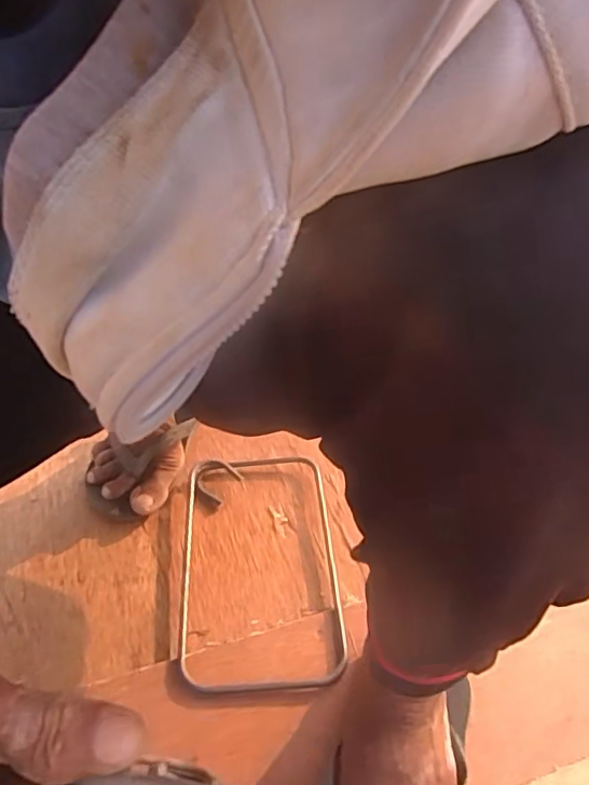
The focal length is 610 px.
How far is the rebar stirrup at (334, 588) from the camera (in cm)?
59.4
